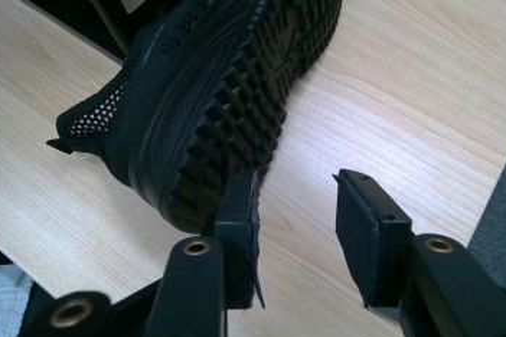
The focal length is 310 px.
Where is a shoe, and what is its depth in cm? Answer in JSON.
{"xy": [179, 123], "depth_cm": 14.1}
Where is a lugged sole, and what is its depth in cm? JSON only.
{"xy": [222, 144], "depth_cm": 15.3}
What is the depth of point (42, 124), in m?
0.23
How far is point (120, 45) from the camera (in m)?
0.23
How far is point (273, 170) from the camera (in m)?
0.22
